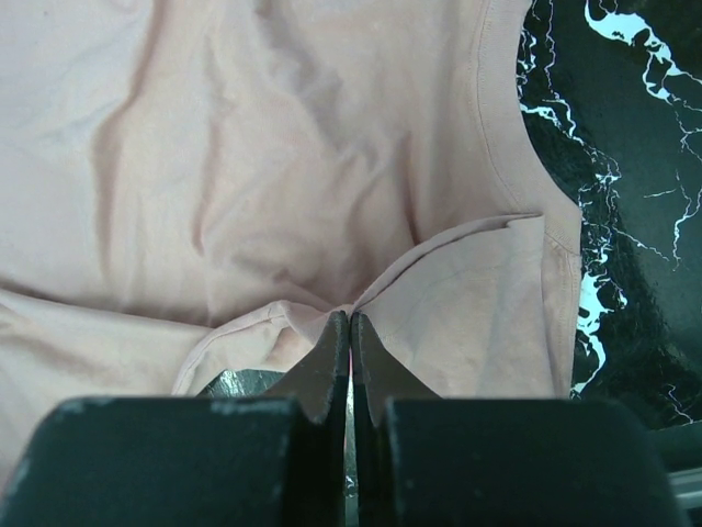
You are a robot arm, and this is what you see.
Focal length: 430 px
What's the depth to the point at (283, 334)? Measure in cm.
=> 28.5 cm
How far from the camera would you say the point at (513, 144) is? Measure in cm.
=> 25.5 cm
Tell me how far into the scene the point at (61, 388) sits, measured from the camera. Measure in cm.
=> 36.2 cm
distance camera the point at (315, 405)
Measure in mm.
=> 75 mm
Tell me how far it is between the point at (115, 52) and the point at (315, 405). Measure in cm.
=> 33.2 cm
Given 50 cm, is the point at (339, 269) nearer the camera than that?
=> yes
